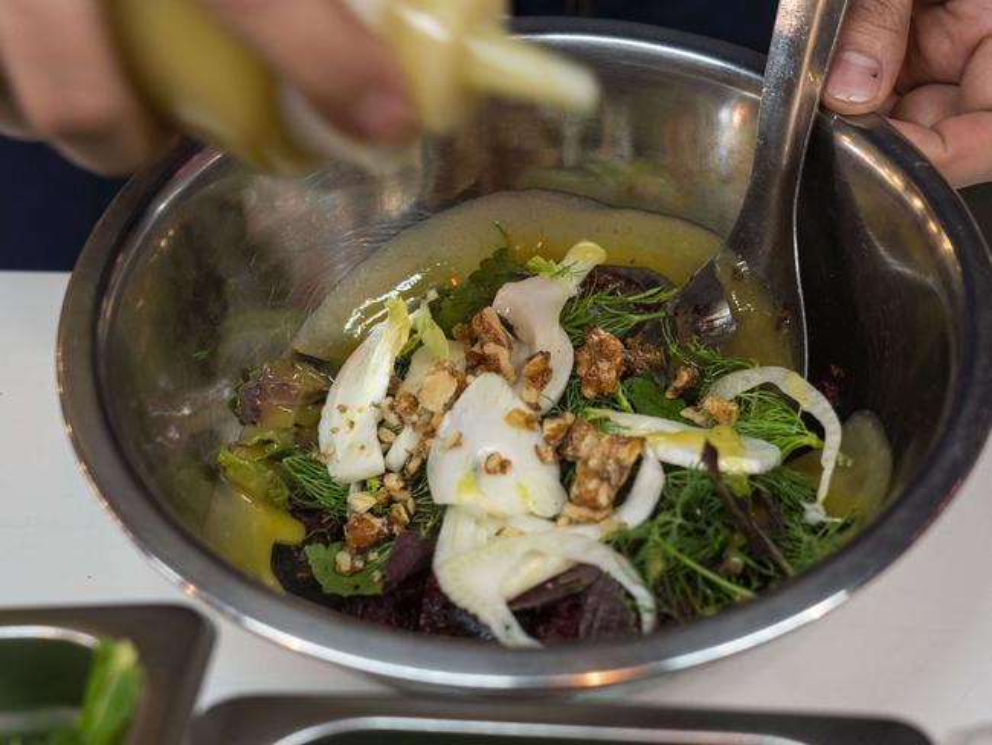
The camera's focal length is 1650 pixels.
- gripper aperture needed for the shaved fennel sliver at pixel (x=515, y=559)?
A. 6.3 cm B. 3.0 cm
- B
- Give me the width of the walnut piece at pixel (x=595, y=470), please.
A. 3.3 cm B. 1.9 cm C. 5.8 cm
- B
